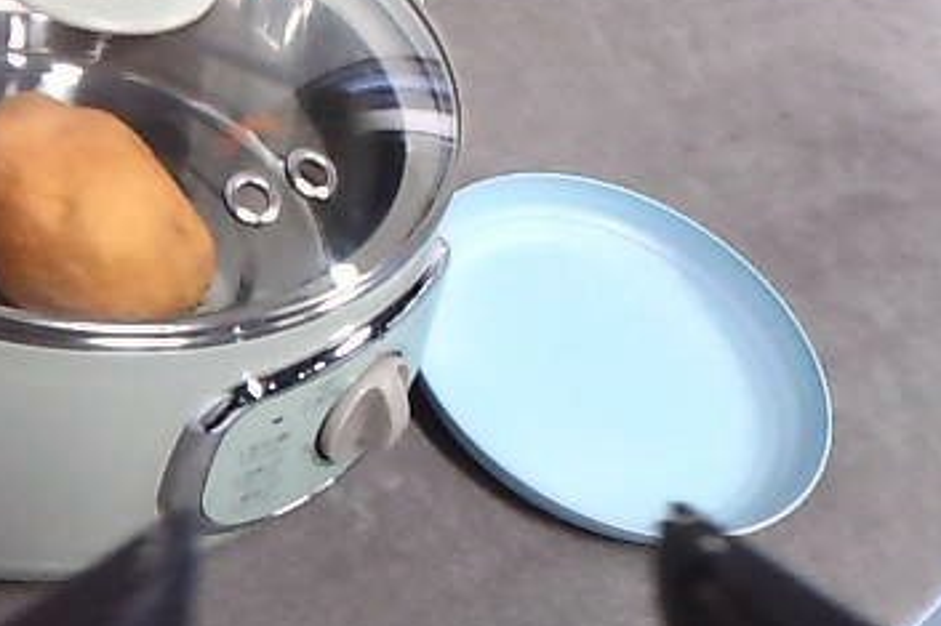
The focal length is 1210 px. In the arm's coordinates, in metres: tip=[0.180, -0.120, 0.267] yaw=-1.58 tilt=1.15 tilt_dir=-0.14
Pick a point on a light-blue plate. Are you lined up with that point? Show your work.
Light-blue plate: pixel (625, 352)
Spot straight below the gripper: below the picture
Offset right in the picture ≈ 0.163 m
Offset up in the picture ≈ 0.290 m
Picture right, in the arm's axes = (cos(yaw), sin(yaw)) = (cos(-1.58), sin(-1.58)) = (-0.009, -1.000)
Picture up, in the arm's axes = (-sin(yaw), cos(yaw)) = (1.000, -0.009)
Move = offset right * picture right + offset up * picture up = 0.163 * (-0.009, -1.000) + 0.290 * (1.000, -0.009) = (0.289, -0.166) m
New position = tip + move = (0.180, -0.120) + (0.289, -0.166) = (0.469, -0.286) m
Length of the move = sqrt(0.289^2 + (-0.166)^2) = 0.333 m
Lined up (within 0.02 m)? 0.333 >= 0.02, so no
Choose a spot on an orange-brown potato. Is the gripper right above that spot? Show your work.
Orange-brown potato: pixel (83, 211)
Spot straight below the gripper: below the picture
Offset right in the picture ≈ -0.066 m
Offset up in the picture ≈ 0.204 m
Picture right, in the arm's axes = (cos(yaw), sin(yaw)) = (cos(-1.58), sin(-1.58)) = (-0.009, -1.000)
Picture up, in the arm's axes = (-sin(yaw), cos(yaw)) = (1.000, -0.009)
Move = offset right * picture right + offset up * picture up = -0.066 * (-0.009, -1.000) + 0.204 * (1.000, -0.009) = (0.205, 0.064) m
New position = tip + move = (0.180, -0.120) + (0.205, 0.064) = (0.385, -0.056) m
Length of the move = sqrt(0.205^2 + 0.064^2) = 0.215 m
Lined up (within 0.02 m)? 0.215 >= 0.02, so no
